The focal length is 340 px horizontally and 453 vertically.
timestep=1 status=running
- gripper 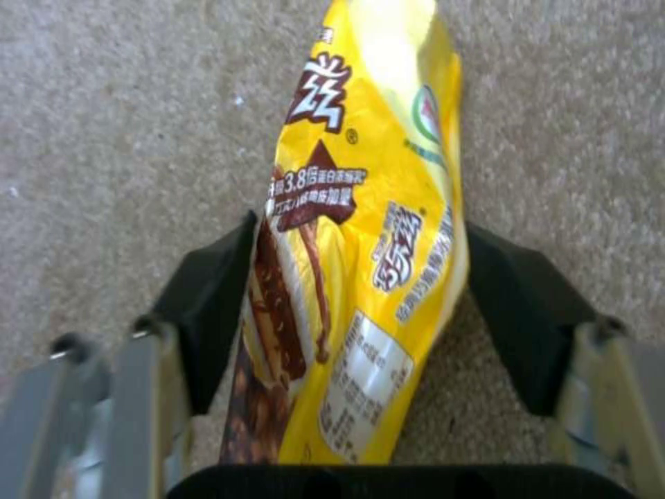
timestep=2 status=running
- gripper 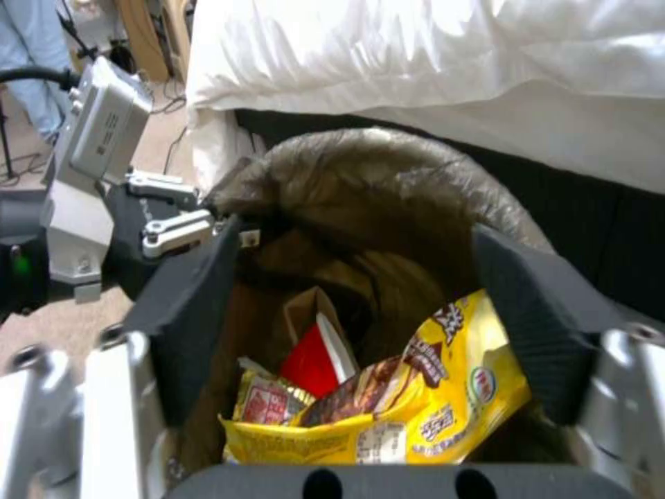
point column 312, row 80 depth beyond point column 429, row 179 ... 0.416 metres
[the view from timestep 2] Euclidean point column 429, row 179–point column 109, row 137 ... 0.172 metres
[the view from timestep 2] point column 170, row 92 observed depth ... 2.211 metres
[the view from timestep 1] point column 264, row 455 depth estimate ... 0.099 metres
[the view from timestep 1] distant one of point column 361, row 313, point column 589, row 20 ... Point column 589, row 20
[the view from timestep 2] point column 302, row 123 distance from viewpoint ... 0.800 metres
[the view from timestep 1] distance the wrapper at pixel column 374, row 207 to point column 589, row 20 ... 0.103 metres
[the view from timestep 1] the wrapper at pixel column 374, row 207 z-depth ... 0.110 metres
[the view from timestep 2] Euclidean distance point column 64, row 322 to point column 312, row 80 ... 0.855 metres
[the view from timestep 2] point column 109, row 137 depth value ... 0.183 metres
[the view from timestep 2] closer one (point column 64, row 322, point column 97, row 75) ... Point column 97, row 75
